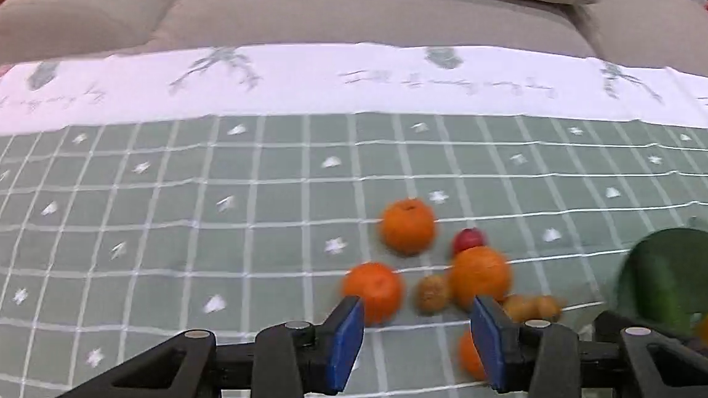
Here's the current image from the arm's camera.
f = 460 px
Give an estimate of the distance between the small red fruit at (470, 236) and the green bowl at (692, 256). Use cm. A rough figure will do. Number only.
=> 19
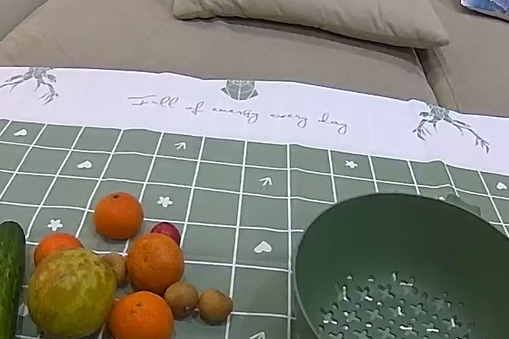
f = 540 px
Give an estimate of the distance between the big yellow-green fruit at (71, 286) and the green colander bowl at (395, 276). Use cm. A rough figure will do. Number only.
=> 26
